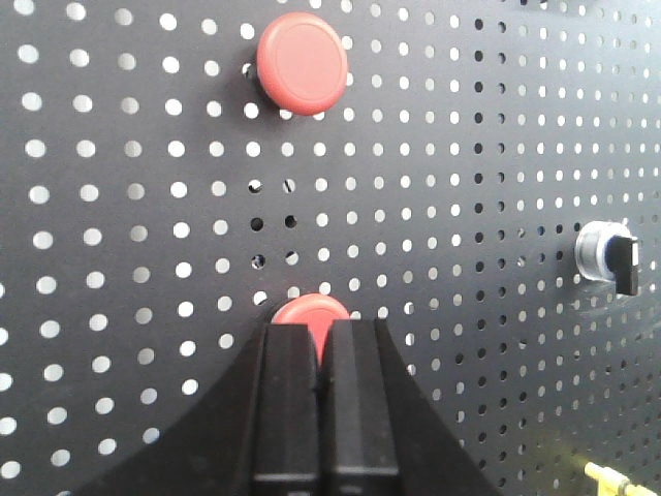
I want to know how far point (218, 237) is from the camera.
Close to 0.203 m.

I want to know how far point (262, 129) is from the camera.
Close to 0.210 m.

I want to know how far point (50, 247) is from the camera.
Close to 0.177 m.

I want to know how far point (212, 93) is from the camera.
Close to 0.199 m.

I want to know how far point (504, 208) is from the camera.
Close to 0.276 m.

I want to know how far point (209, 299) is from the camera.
Close to 0.203 m.

